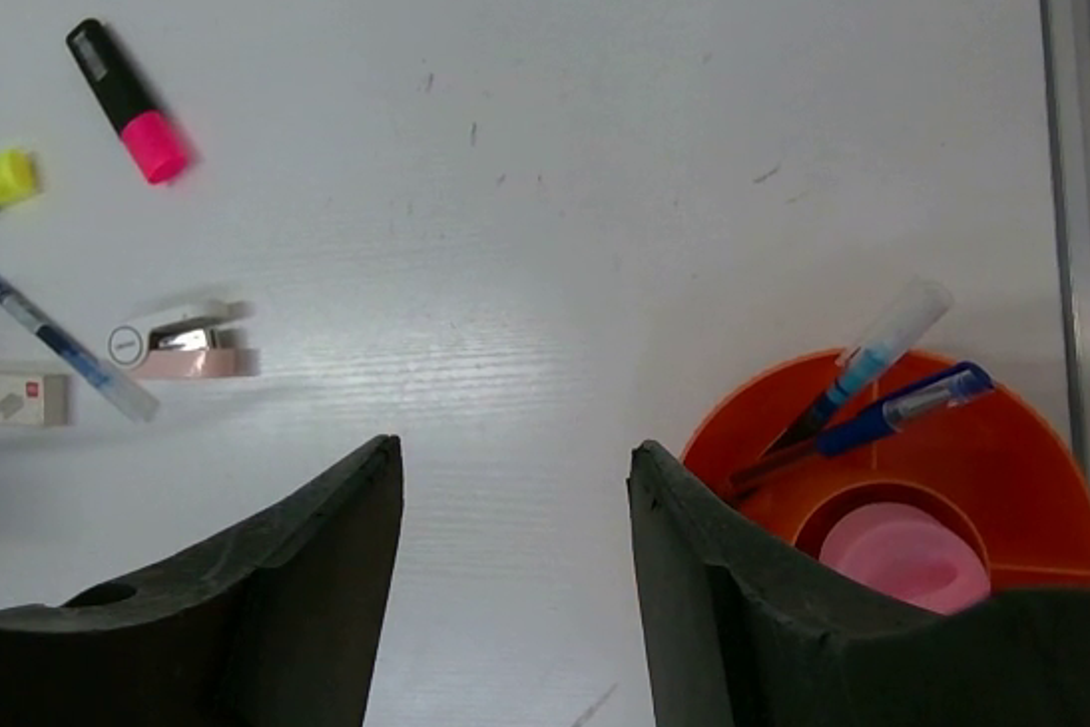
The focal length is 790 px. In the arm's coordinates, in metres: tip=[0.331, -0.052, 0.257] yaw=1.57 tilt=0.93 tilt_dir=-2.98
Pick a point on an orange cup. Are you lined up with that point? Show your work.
Orange cup: at (985, 469)
Going straight down, the gripper lands at: (639, 415)
Error right in the picture ≈ 0.141 m
Error up in the picture ≈ -0.018 m
Picture right, in the arm's axes = (cos(yaw), sin(yaw)) = (cos(1.57), sin(1.57)) = (0.001, 1.000)
Picture up, in the arm's axes = (-sin(yaw), cos(yaw)) = (-1.000, 0.001)
Move = error right × picture right + error up × picture up = 0.141 × (0.001, 1.000) + (-0.018) × (-1.000, 0.001) = (0.018, 0.141) m
New position = tip + move = (0.331, -0.052) + (0.018, 0.141) = (0.349, 0.089) m
Distance to move = √(0.018² + 0.141²) = 0.142 m
Lined up (within 0.02 m)? 0.142 ≥ 0.02, so no
